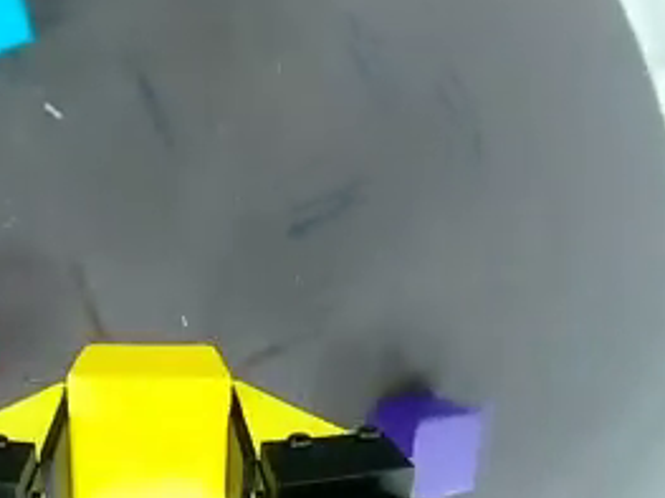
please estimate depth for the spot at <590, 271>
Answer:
Somewhere near 24.7 centimetres.
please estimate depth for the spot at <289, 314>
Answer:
Somewhere near 18.2 centimetres.
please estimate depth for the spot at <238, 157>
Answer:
Somewhere near 17.6 centimetres.
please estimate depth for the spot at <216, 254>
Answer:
Somewhere near 17.2 centimetres.
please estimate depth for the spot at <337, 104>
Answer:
Somewhere near 19.2 centimetres.
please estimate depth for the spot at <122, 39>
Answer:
Somewhere near 16.0 centimetres.
